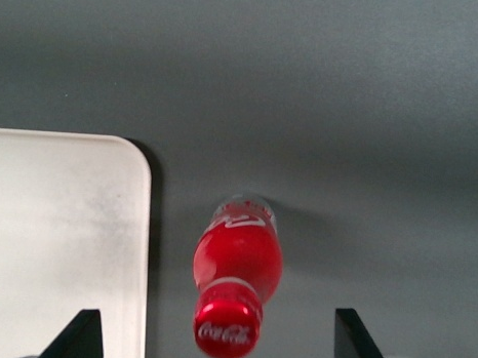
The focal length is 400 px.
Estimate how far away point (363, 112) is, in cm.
32.0
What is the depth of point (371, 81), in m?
0.317
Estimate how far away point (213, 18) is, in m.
0.314
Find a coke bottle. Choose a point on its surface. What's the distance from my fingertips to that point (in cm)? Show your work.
Where the fingertips would meet: at (213, 316), depth ≈ 15.5 cm
Coke bottle: at (237, 261), depth ≈ 19.7 cm
Ahead = object depth − fingertip depth = 19.7 − 15.5 = 4.2 cm
Right of the fingertips ≈ 0.9 cm
Down from the fingertips ≈ -1.4 cm
Straight-line distance = √(ahead² + right² + down²) = √(4.2² + 0.9² + (-1.4)²) = 4.5 cm
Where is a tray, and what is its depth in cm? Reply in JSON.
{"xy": [8, 242], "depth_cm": 34.0}
